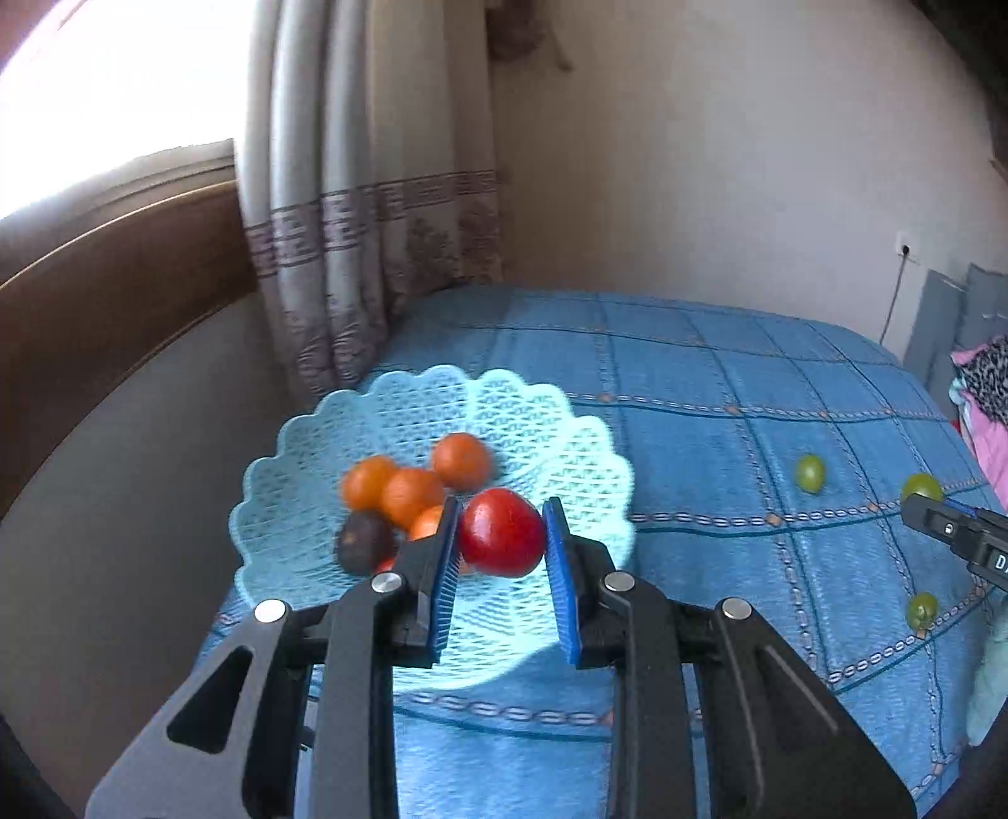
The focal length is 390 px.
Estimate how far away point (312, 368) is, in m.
0.312
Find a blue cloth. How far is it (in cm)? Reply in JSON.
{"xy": [712, 399], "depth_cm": 33.7}
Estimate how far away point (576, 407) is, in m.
0.330
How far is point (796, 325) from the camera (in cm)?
48.6
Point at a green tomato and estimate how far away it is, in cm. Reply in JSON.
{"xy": [810, 470], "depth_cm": 23.2}
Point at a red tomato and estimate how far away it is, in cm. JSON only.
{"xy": [502, 533], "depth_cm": 10.6}
